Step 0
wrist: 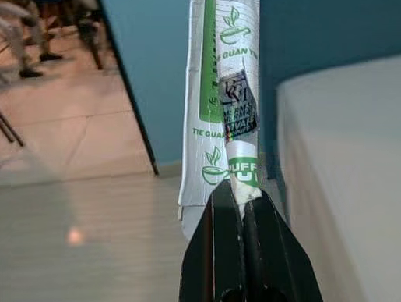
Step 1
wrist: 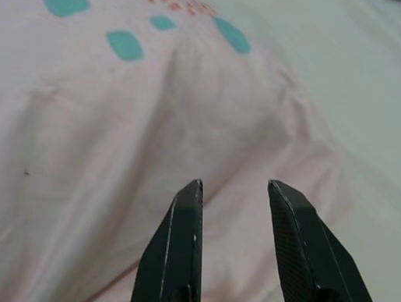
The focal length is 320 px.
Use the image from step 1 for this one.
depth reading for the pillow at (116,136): 17.8 cm
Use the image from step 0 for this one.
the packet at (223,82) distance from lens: 11.5 cm
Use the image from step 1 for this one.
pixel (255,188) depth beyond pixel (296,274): 17.7 cm
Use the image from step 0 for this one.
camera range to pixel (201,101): 14.5 cm
